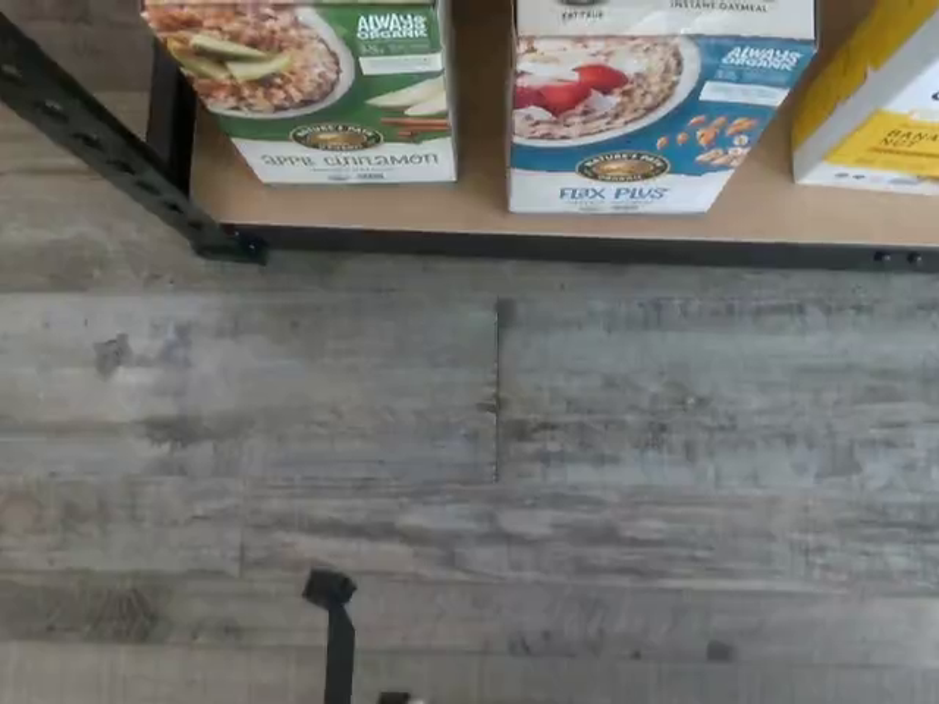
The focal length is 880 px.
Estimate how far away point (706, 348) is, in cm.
63.0
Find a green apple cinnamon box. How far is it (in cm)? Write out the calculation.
Location: (330, 91)
Opposite edges: (195, 92), (454, 92)
Apparent span = 454 − 195 = 259 px
Real span ≈ 12.7 cm
Distance = focal length × real span / apparent span = 880 × 12.7 / 259 = 43.2 cm
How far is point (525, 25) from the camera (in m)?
0.365
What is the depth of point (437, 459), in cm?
62.7
